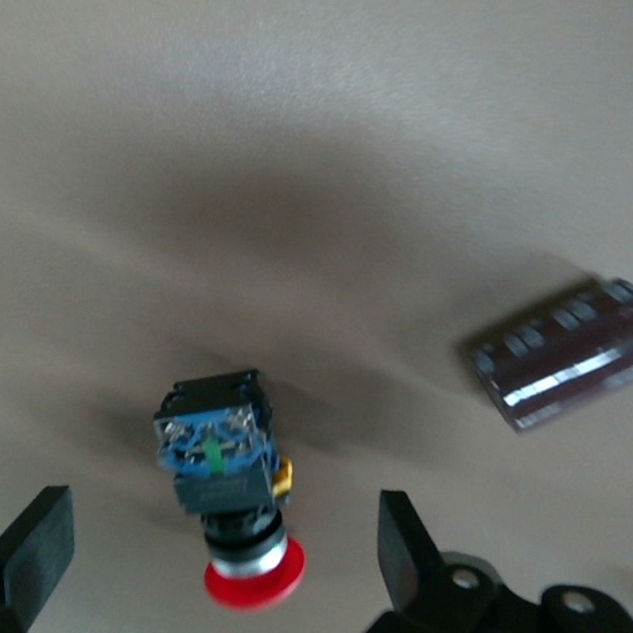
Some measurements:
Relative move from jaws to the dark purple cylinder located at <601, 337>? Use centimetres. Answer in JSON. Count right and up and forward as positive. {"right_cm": 11.2, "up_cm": 5.3, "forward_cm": -0.3}
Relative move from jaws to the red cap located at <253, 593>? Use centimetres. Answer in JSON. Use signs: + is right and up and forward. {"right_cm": 0.7, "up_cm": -4.3, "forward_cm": 1.6}
